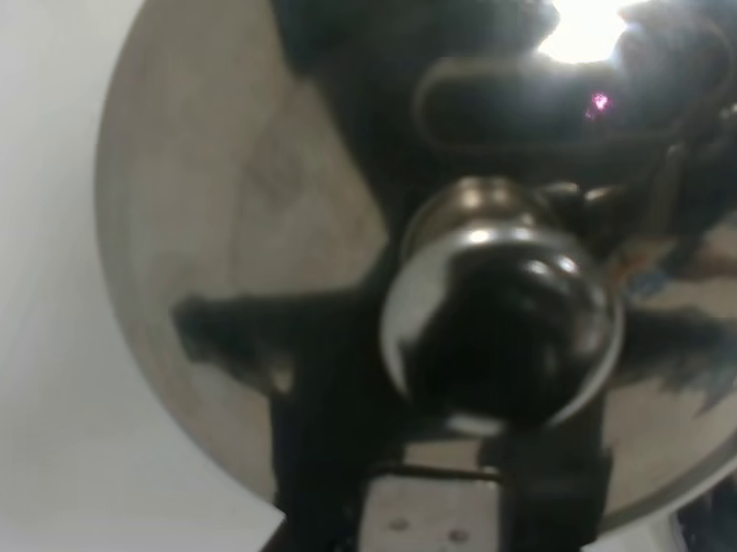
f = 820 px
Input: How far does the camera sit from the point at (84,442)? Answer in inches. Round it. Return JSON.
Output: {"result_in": 12}
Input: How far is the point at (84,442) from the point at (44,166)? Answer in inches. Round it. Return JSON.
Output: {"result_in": 4}
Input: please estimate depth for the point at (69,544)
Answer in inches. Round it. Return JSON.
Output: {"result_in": 12}
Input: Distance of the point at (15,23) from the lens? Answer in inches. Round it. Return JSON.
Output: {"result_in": 11}
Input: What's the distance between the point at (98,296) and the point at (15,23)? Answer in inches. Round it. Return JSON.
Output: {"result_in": 4}
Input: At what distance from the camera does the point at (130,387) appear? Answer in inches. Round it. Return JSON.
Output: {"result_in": 12}
